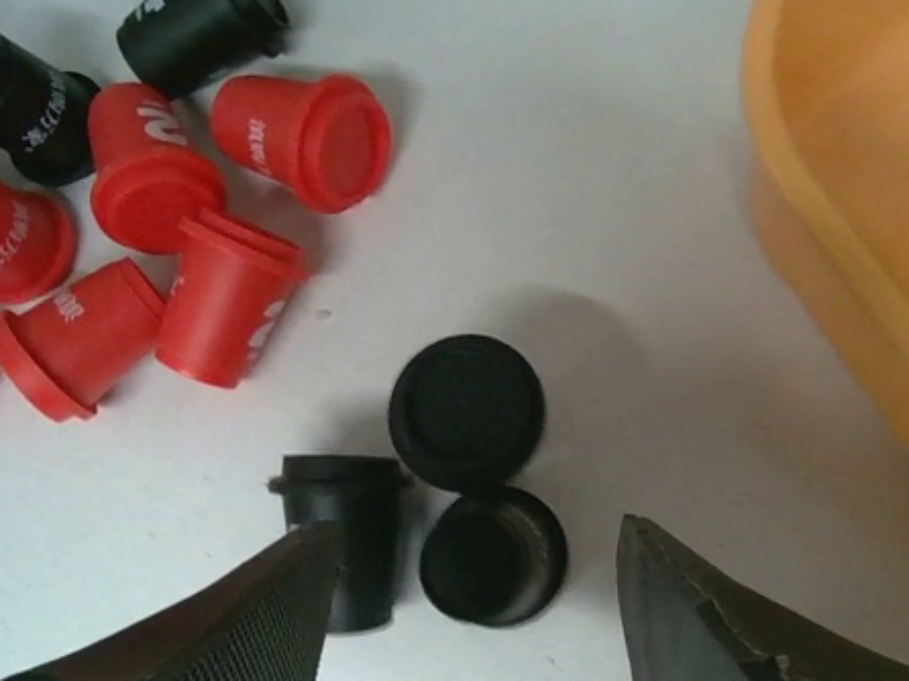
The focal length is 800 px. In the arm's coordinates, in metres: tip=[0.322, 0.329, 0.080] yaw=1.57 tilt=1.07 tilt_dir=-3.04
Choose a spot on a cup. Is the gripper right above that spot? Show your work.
Cup: pixel (9, 239)
Where the gripper would land: (472, 550)
Offset right in the picture ~ -0.136 m
Offset up in the picture ~ 0.090 m
Picture right, in the arm's axes = (cos(yaw), sin(yaw)) = (cos(1.57), sin(1.57)) = (0.001, 1.000)
Picture up, in the arm's axes = (-sin(yaw), cos(yaw)) = (-1.000, 0.001)
Move = offset right * picture right + offset up * picture up = -0.136 * (0.001, 1.000) + 0.090 * (-1.000, 0.001) = (-0.090, -0.136) m
New position = tip + move = (0.322, 0.329) + (-0.090, -0.136) = (0.232, 0.193) m
Distance to move = sqrt((-0.090)**2 + (-0.136)**2) = 0.163 m
Lined up (within 0.02 m)? 0.163 >= 0.02, so no
